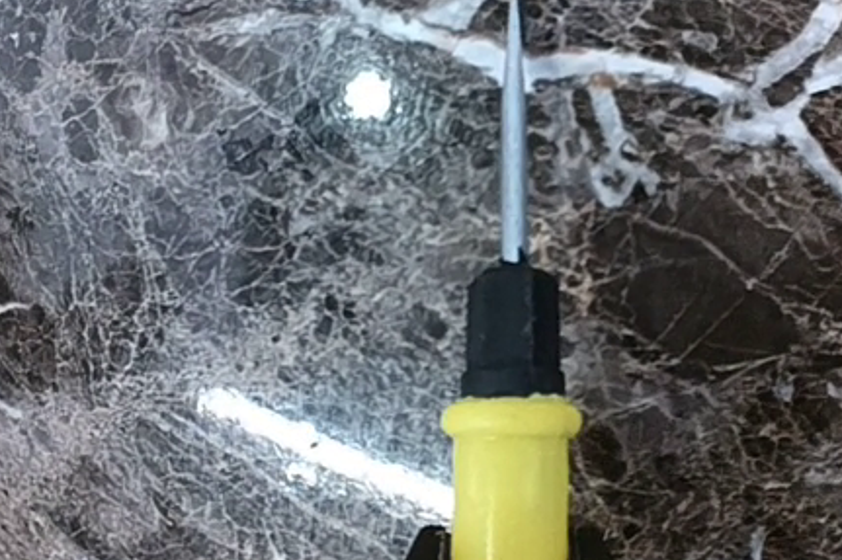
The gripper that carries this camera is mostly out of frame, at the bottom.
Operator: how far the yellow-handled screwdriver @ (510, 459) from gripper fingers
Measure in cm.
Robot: approximately 2.6 centimetres
